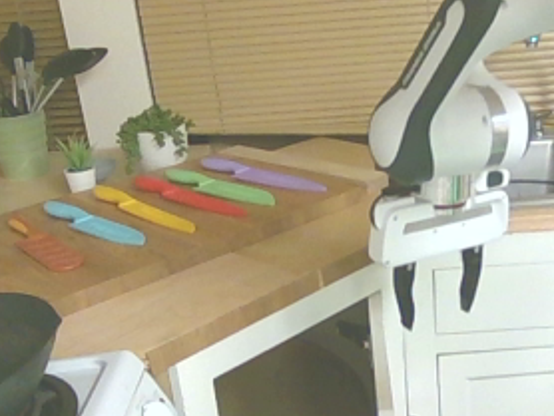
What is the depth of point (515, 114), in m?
0.83
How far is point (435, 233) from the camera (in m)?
0.98
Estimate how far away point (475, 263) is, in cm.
104.1
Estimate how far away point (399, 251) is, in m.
0.96
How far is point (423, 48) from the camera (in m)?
0.75
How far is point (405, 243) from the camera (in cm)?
95.7
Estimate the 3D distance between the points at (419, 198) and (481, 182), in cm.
7.8
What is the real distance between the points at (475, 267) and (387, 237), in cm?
16.2
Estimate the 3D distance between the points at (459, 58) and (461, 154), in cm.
13.1
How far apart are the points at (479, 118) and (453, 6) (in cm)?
14.3
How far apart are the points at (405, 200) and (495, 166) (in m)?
0.14
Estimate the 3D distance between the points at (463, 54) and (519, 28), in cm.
5.4
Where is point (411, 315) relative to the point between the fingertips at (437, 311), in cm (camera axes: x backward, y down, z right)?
3.8, 0.2, -3.6
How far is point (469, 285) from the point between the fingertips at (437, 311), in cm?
5.4
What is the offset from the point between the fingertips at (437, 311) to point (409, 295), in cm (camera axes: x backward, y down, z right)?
5.1, -2.4, -4.0
